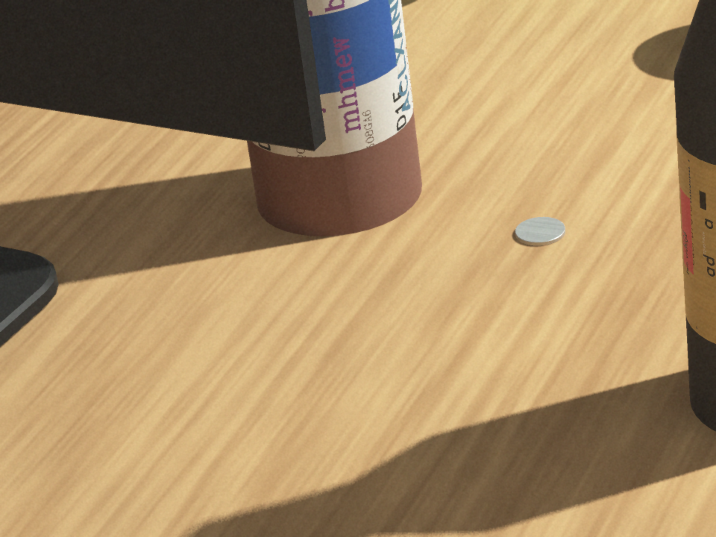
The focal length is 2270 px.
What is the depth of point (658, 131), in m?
1.050
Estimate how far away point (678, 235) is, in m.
0.969
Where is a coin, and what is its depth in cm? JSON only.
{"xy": [540, 231], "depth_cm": 98.1}
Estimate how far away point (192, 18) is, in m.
0.770
